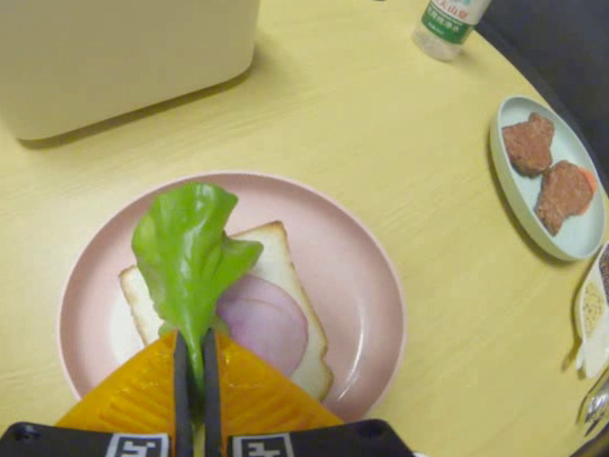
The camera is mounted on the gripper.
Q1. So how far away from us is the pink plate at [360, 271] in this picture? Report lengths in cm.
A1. About 22.7 cm.

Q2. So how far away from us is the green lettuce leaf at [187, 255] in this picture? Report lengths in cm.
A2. About 13.6 cm.

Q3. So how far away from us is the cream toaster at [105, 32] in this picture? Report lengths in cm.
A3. About 15.2 cm.

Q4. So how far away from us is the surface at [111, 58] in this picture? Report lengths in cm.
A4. About 17.4 cm.

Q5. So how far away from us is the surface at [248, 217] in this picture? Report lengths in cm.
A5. About 22.3 cm.

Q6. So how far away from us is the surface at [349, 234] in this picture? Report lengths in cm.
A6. About 22.6 cm.

